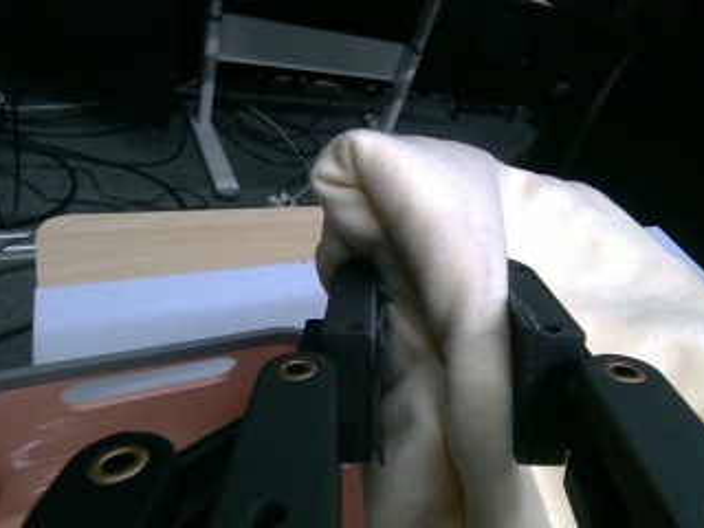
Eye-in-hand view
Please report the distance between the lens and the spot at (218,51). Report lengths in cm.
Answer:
158 cm
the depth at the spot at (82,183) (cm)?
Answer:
139 cm
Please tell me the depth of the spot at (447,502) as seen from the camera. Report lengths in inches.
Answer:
4 in
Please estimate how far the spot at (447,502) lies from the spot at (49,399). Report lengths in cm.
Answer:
22 cm
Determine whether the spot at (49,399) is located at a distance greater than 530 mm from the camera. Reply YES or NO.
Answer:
NO
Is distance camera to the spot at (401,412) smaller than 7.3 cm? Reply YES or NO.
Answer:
NO
